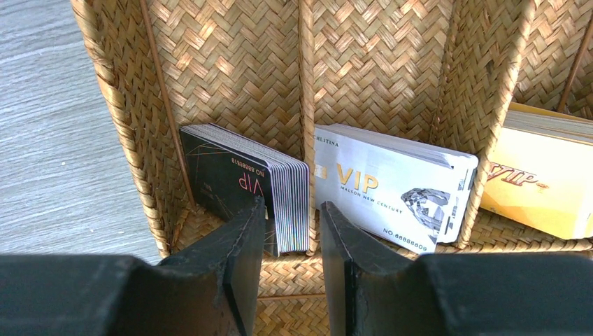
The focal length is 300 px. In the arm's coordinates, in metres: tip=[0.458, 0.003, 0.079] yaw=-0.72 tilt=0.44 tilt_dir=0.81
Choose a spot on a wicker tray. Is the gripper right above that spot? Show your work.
Wicker tray: at (408, 69)
Going straight down, the gripper lands at: (292, 203)
Error right in the image ~ 0.071 m
Error up in the image ~ 0.056 m
Image right, in the arm's axes = (cos(yaw), sin(yaw)) = (cos(-0.72), sin(-0.72)) = (0.752, -0.659)
Image up, in the arm's axes = (-sin(yaw), cos(yaw)) = (0.659, 0.752)
Move = error right * image right + error up * image up = 0.071 * (0.752, -0.659) + 0.056 * (0.659, 0.752) = (0.090, -0.005) m
Target = tip + move = (0.458, 0.003) + (0.090, -0.005) = (0.548, -0.002) m
Distance to move = sqrt(0.090**2 + (-0.005)**2) = 0.090 m
Lined up (within 0.02 m)? 0.090 >= 0.02, so no
